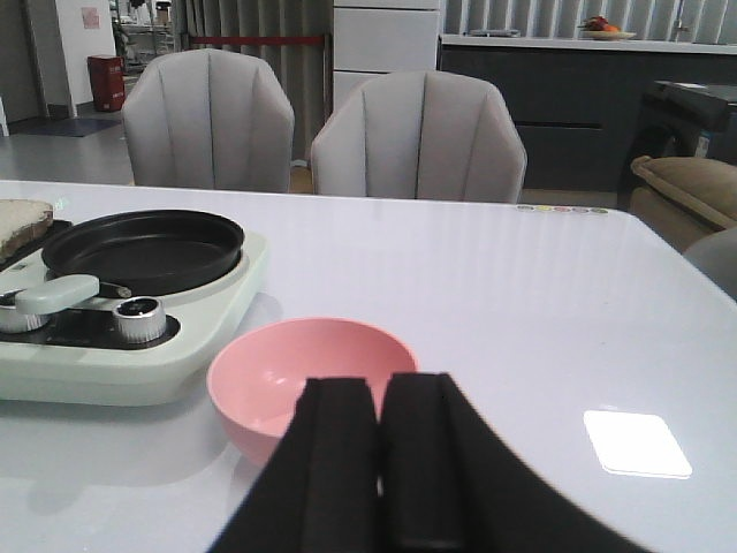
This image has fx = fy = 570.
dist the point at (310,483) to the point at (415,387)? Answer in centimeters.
Somewhere around 3.3 centimeters.
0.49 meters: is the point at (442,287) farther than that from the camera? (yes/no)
Yes
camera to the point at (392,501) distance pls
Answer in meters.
It's roughly 0.083 meters from the lens.
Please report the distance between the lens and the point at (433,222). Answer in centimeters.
81.3 centimeters.
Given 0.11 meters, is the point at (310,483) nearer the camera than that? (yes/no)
Yes
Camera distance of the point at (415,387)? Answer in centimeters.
The point at (415,387) sits about 10.9 centimeters away.
